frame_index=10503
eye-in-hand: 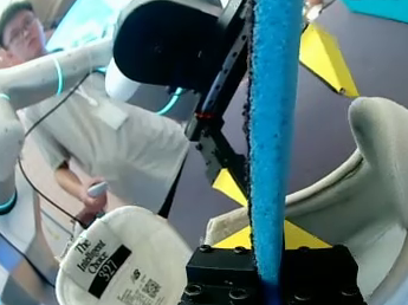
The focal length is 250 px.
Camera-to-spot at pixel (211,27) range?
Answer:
17.4 centimeters.
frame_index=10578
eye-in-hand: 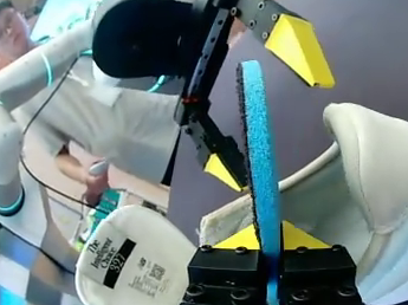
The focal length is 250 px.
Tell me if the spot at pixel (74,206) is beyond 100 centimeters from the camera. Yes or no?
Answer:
Yes.
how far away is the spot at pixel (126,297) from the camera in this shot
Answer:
12.6 centimeters.
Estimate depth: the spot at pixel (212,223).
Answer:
14.3 centimeters.
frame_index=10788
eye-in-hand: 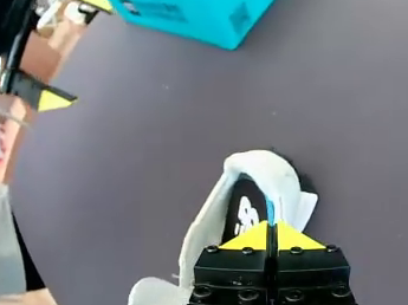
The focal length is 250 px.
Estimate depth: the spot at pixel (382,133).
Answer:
23.8 centimeters.
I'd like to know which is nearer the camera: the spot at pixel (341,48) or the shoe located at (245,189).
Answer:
The shoe located at (245,189).
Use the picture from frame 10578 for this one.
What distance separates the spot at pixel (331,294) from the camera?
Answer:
6.0 centimeters.
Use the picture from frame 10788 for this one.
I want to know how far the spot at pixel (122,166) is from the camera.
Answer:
40.9 centimeters.
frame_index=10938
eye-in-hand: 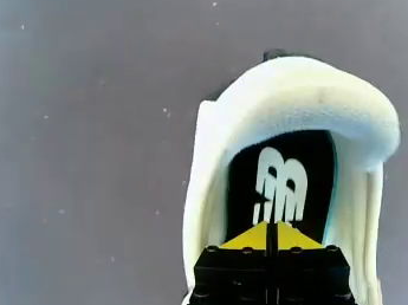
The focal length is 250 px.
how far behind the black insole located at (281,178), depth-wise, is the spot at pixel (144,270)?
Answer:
5.5 centimeters.
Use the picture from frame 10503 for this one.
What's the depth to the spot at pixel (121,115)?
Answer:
85.4 centimeters.
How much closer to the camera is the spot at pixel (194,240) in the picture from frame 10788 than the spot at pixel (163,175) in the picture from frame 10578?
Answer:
68.3 centimeters.
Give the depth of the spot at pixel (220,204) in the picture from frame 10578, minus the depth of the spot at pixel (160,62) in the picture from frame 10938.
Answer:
20.8 centimeters.
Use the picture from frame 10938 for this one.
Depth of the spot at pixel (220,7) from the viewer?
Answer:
15.8 centimeters.
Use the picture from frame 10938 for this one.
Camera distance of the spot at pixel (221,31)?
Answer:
16.0 centimeters.
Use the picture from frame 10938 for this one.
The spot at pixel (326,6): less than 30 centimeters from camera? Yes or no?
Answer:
Yes.
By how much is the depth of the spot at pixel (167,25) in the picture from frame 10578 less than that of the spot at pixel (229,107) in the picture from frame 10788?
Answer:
17.5 centimeters.
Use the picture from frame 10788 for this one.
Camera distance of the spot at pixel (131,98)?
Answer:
44.5 centimeters.
